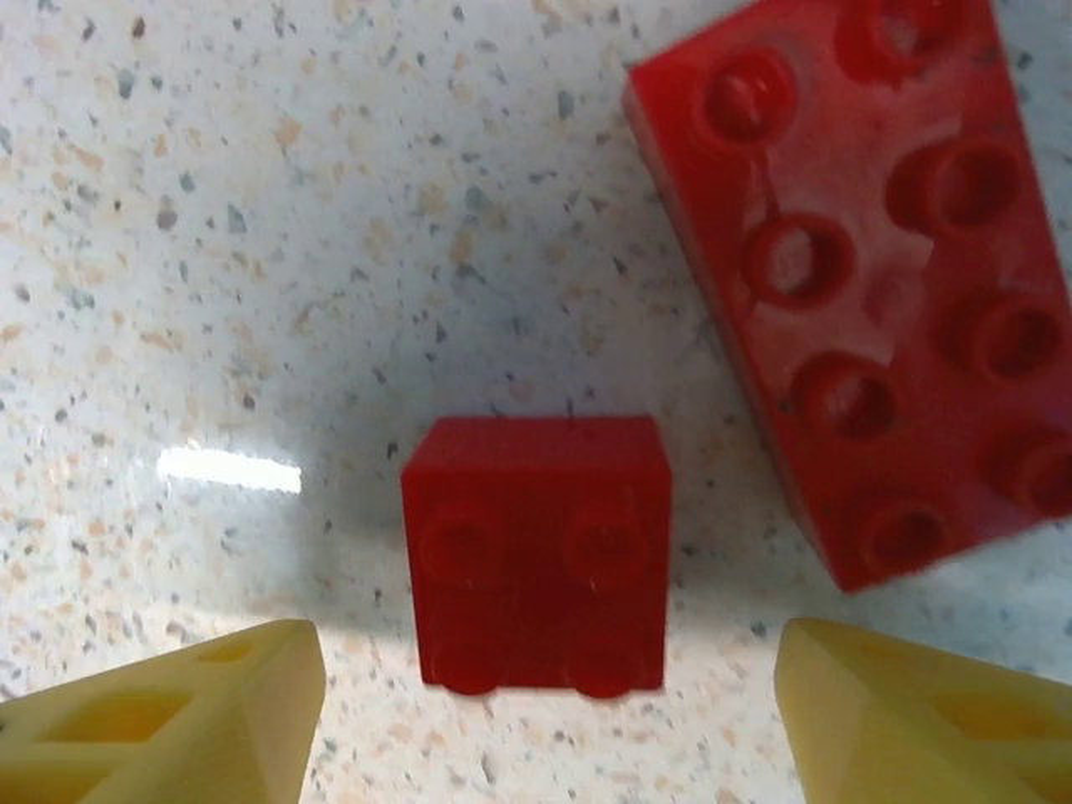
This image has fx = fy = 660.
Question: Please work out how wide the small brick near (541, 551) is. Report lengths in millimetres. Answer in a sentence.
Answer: The real-world width of the small brick near (541, 551) is close to 31 mm.

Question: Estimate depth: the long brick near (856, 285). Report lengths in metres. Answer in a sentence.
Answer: Along the camera's viewing axis, the long brick near (856, 285) is 0.066 m out.

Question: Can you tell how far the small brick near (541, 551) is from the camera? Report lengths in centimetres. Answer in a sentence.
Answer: From where the picture was taken, the small brick near (541, 551) is about 7.6 cm away.

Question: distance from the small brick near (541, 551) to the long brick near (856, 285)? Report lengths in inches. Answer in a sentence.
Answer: The segment joining the small brick near (541, 551) and the long brick near (856, 285) has a length of 1.7 in.

